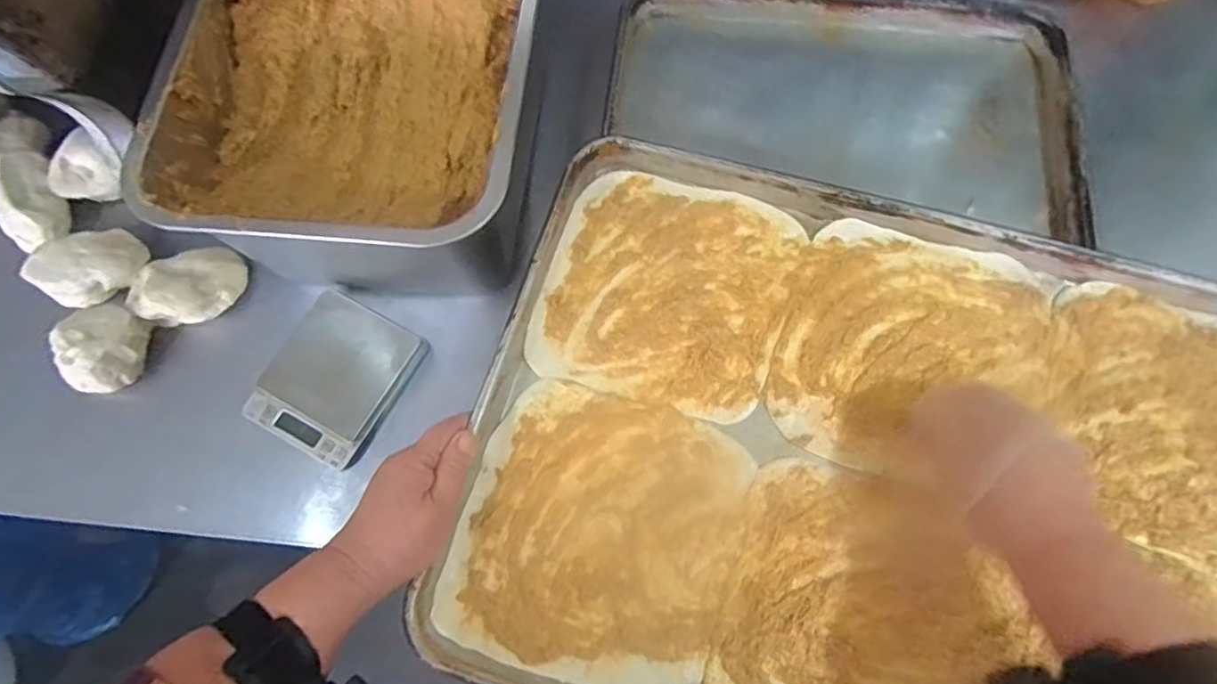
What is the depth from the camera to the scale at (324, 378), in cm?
51.0
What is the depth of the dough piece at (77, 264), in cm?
53.3
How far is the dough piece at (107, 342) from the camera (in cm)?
50.9
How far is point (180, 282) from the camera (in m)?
0.511
